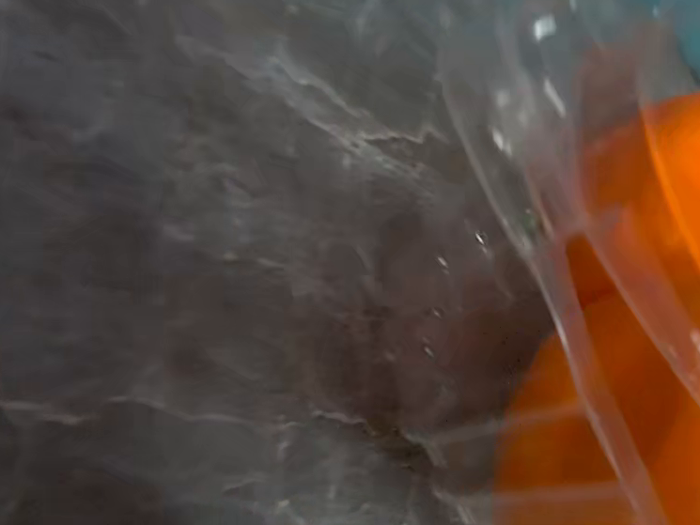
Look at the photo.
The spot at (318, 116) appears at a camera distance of 13.7 cm.
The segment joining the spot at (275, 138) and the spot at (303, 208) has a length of 1.3 cm.
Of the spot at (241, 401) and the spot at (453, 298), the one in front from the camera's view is the spot at (241, 401).
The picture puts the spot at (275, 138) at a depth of 13.1 cm.
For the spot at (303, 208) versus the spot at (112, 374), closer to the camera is the spot at (112, 374).
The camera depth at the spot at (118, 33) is 11.8 cm.
